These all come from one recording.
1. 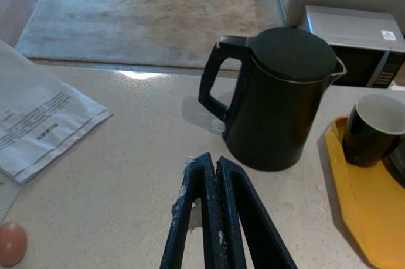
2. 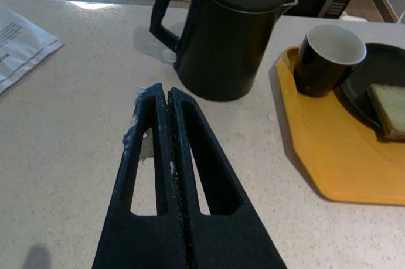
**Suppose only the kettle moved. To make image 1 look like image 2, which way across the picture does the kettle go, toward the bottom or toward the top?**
Toward the top.

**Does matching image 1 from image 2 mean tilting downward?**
No.

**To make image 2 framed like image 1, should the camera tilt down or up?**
Up.

